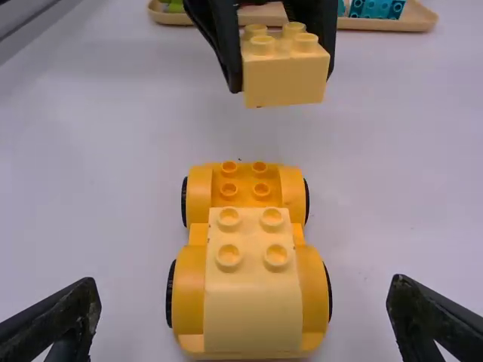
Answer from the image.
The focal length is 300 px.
How far is the black wheel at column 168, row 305 from the closed-fingertip point along each camera axis (x right, y down, z forward)? Report x, y, z in millimetres, measured from the fingertips.
(-27, 9, 10)
